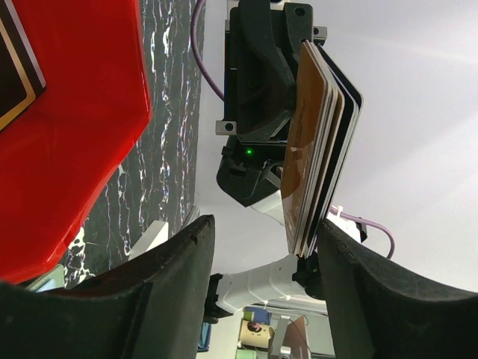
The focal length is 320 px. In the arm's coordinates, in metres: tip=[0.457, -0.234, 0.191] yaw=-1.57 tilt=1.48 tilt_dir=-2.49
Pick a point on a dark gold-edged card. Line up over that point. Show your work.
Dark gold-edged card: at (1, 82)
Going straight down, the gripper lands at: (263, 221)
Error right in the image ~ 0.042 m (measured in the arm's xy plane; from this camera angle, the point appears left of the landing spot)
Error up in the image ~ -0.060 m (measured in the arm's xy plane; from this camera angle, the point appears above the landing spot)
Image right, in the arm's axes = (cos(yaw), sin(yaw)) = (cos(-1.57), sin(-1.57)) = (0.001, -1.000)
Image up, in the arm's axes = (-sin(yaw), cos(yaw)) = (1.000, 0.001)
Move = error right * image right + error up * image up = 0.042 * (0.001, -1.000) + (-0.060) * (1.000, 0.001) = (-0.060, -0.042) m
Goal = tip + move = (0.457, -0.234) + (-0.060, -0.042) = (0.397, -0.276) m
Length of the move = sqrt((-0.060)**2 + (-0.042)**2) = 0.073 m
Lined up to begin with (within 0.02 m)? 0.073 >= 0.02, so no
